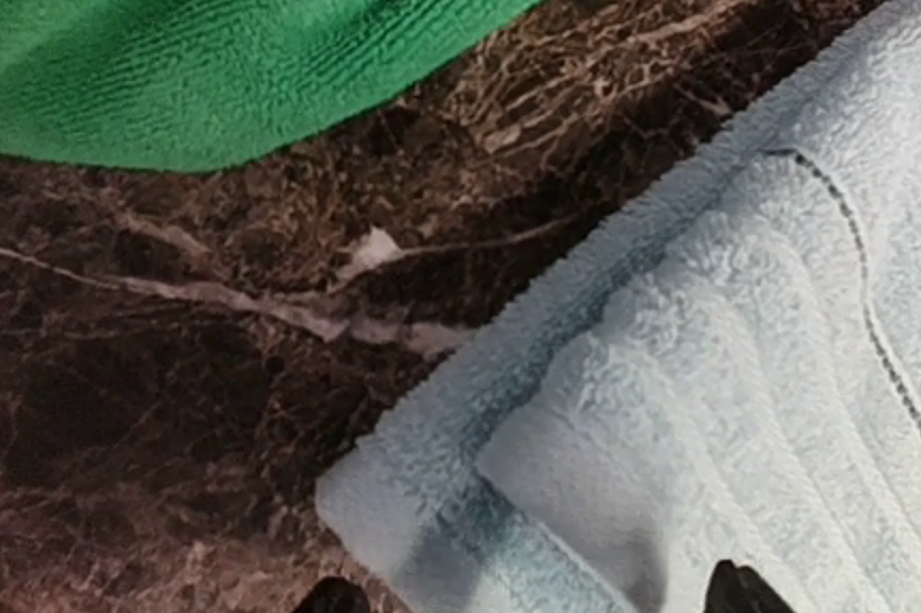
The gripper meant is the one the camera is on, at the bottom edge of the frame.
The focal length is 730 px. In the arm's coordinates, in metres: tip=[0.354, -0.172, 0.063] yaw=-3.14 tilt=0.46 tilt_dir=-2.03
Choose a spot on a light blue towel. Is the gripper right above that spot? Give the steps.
Light blue towel: pixel (866, 362)
Spot straight below the gripper: (514, 554)
Offset right in the image ≈ 0.070 m
Offset up in the image ≈ 0.026 m
Image right, in the arm's axes = (cos(yaw), sin(yaw)) = (cos(-3.14), sin(-3.14)) = (-1.000, -0.002)
Image up, in the arm's axes = (-sin(yaw), cos(yaw)) = (0.002, -1.000)
Move = offset right * image right + offset up * image up = 0.070 * (-1.000, -0.002) + 0.026 * (0.002, -1.000) = (-0.070, -0.026) m
Goal = tip + move = (0.354, -0.172) + (-0.070, -0.026) = (0.284, -0.198) m
Length of the move = sqrt((-0.070)^2 + (-0.026)^2) = 0.075 m
Lined up (within 0.02 m)? 0.075 >= 0.02, so no
